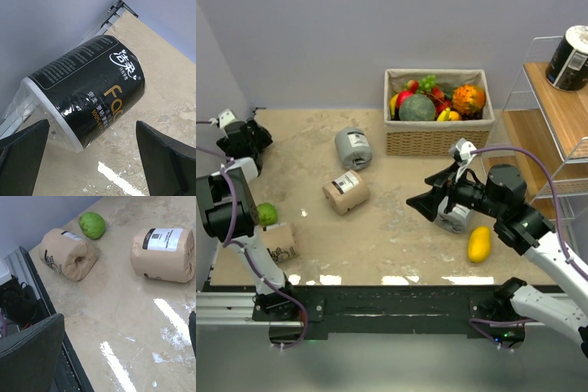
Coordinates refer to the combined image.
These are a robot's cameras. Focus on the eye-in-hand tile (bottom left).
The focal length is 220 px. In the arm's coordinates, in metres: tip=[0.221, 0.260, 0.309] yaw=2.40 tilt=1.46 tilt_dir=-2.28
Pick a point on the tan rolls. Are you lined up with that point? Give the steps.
Tan rolls: pixel (164, 255)
Going straight down, the gripper lands at: (179, 387)
Error right in the image ≈ 0.012 m, after correcting for the viewing angle (in raw pixels, the point is left of the landing spot)
Error up in the image ≈ 0.217 m
Image right, in the arm's axes = (cos(yaw), sin(yaw)) = (cos(2.40), sin(2.40)) = (-0.737, 0.675)
Image up, in the arm's axes = (-sin(yaw), cos(yaw)) = (-0.675, -0.737)
Move = error right × image right + error up × image up = 0.012 × (-0.737, 0.675) + 0.217 × (-0.675, -0.737) = (-0.155, -0.152) m
New position = tip + move = (0.221, 0.260) + (-0.155, -0.152) = (0.066, 0.108) m
Distance to move = √((-0.155)² + (-0.152)²) = 0.217 m
Lined up (within 0.02 m)? 0.217 ≥ 0.02, so no
